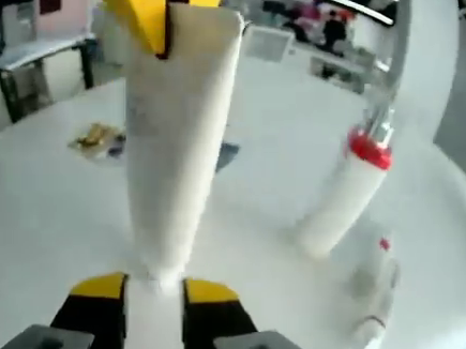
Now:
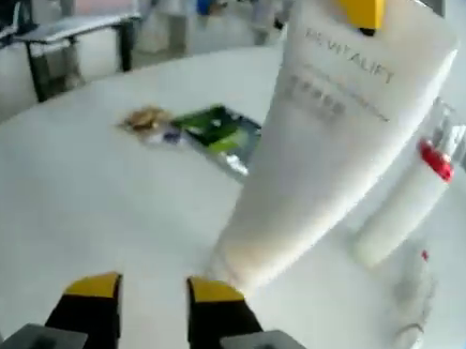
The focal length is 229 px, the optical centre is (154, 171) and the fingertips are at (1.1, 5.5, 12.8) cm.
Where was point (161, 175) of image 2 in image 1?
[110, 187]
